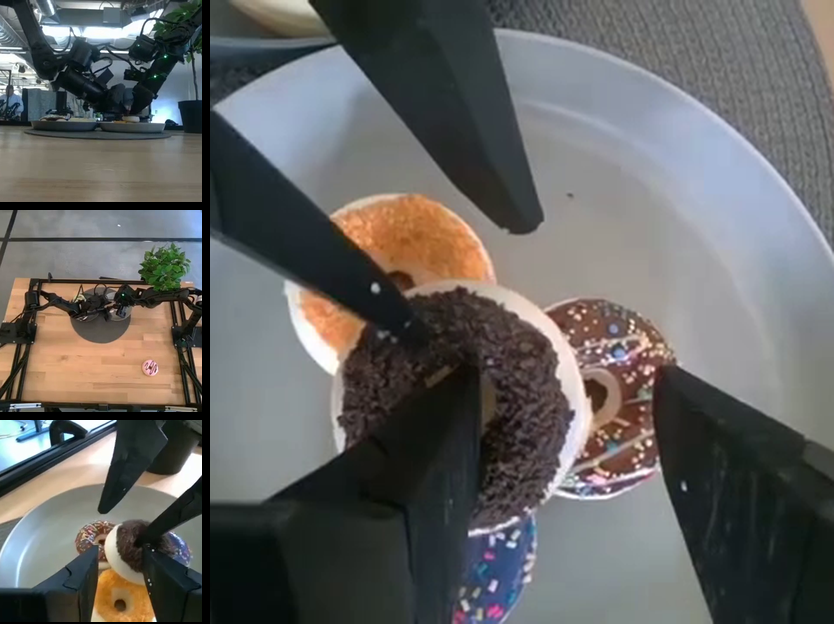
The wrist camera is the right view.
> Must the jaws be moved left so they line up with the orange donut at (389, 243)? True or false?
True
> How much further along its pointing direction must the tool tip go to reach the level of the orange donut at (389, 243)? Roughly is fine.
3 cm
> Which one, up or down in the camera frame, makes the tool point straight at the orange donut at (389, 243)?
Up
